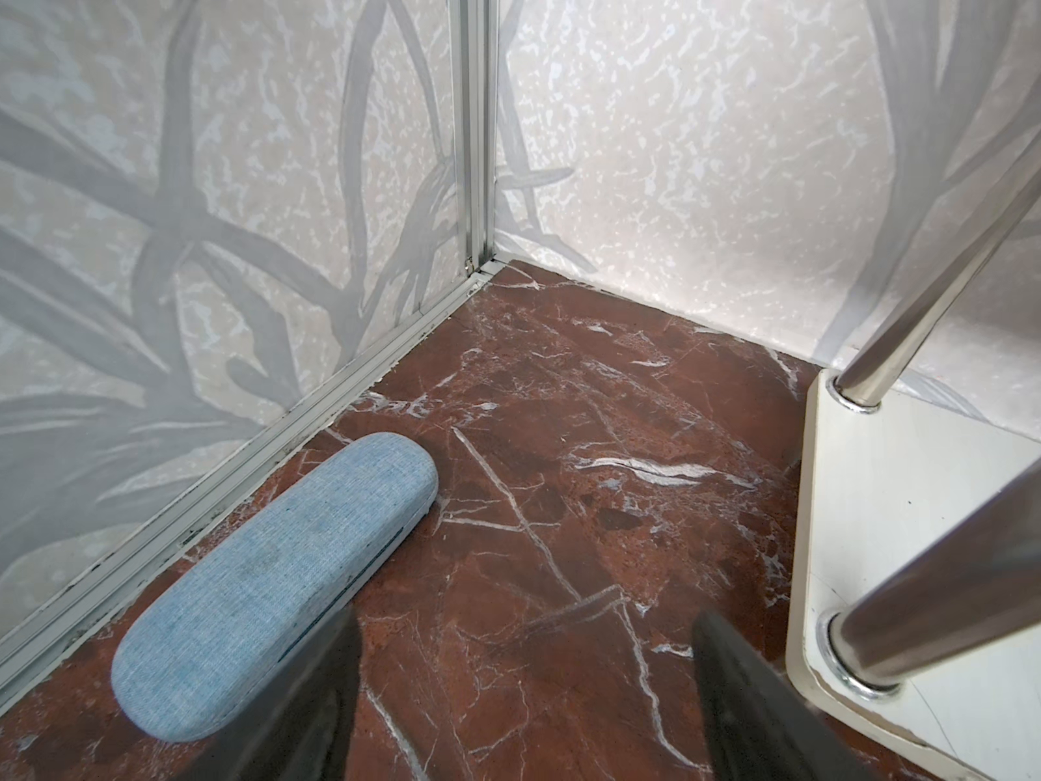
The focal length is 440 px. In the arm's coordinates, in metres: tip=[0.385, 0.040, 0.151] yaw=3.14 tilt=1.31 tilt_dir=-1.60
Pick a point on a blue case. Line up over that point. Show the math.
Blue case: at (215, 636)
Where the gripper would land: (495, 779)
Gap right in the image ≈ -0.123 m
Gap up in the image ≈ 0.039 m
Image right, in the arm's axes = (cos(yaw), sin(yaw)) = (cos(3.14), sin(3.14)) = (-1.000, 0.002)
Image up, in the arm's axes = (-sin(yaw), cos(yaw)) = (-0.002, -1.000)
Move = gap right × image right + gap up × image up = -0.123 × (-1.000, 0.002) + 0.039 × (-0.002, -1.000) = (0.123, -0.039) m
New position = tip + move = (0.385, 0.040) + (0.123, -0.039) = (0.508, 0.001) m
Length of the move = √(0.123² + (-0.039)²) = 0.129 m
Lined up before moving (within 0.02 m)? 0.129 ≥ 0.02, so no
